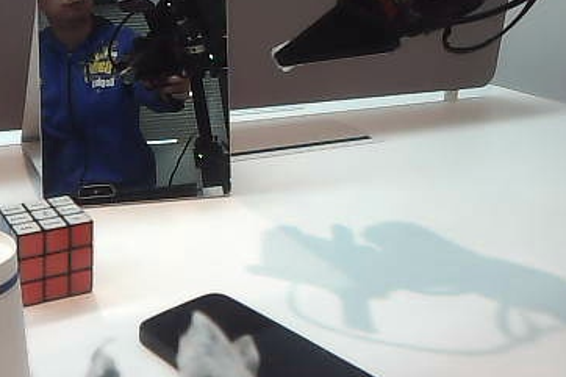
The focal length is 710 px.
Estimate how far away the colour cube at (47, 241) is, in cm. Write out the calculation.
Actual size ≈ 7.6 cm
Opposite edges: (39, 200), (60, 298)
Apparent size = √((60 - 39)² + (298 - 200)²) = 100 px
Distance from the camera = focal length · actual size / apparent size = 710 · 7.6 / 100 = 54.0 cm
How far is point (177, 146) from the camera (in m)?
0.73
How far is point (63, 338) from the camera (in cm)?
47.7
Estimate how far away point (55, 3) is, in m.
0.68
